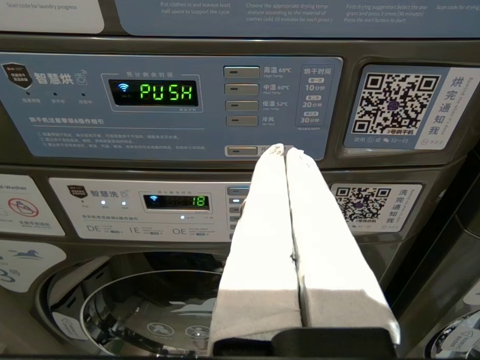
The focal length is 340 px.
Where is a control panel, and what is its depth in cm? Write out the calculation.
Location: (154, 104)
Edges: (2, 104), (332, 109)
Size in the image = sqrt((332 - 2)**2 + (109 - 104)**2) = 330 px
Actual size ~ 28.1 cm
Depth = focal length * actual size / size in the image = 340 * 28.1 / 330 = 29.0 cm
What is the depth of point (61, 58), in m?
0.26
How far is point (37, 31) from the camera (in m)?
0.24
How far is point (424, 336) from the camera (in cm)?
65.5
